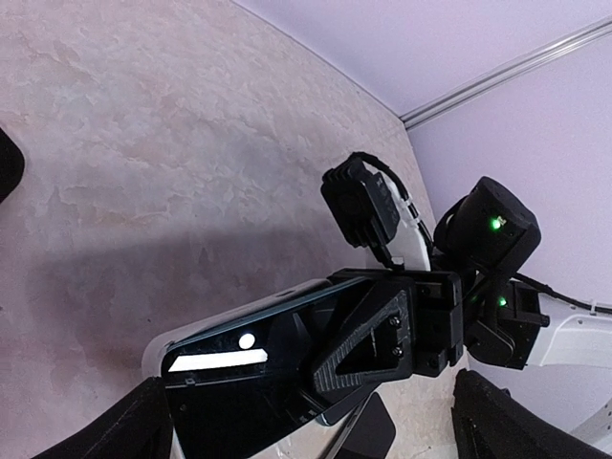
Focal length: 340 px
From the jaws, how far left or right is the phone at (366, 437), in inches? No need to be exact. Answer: The lateral offset of the phone at (366, 437) from the gripper fingertips is 2 in to the right.
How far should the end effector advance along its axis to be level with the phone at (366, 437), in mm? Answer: Depth-wise, along the approach, the phone at (366, 437) lies in front of the fingers by 102 mm.
